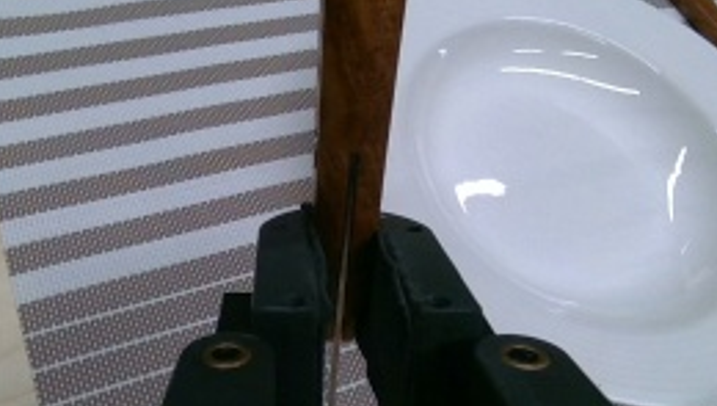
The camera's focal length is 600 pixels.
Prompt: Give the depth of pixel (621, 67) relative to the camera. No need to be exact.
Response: Its depth is about 301 millimeters.

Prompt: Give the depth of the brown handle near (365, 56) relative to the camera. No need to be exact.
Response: Its depth is about 83 millimeters.

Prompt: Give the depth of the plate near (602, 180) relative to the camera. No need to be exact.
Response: Its depth is about 281 millimeters.

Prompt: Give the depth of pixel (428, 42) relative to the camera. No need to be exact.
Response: Its depth is about 269 millimeters.

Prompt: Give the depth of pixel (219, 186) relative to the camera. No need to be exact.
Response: Its depth is about 238 millimeters.

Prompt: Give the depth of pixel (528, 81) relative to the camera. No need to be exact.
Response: Its depth is about 296 millimeters.

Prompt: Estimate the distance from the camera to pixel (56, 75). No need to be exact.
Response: Roughly 246 millimeters.

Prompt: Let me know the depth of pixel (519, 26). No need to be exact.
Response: Around 292 millimeters.

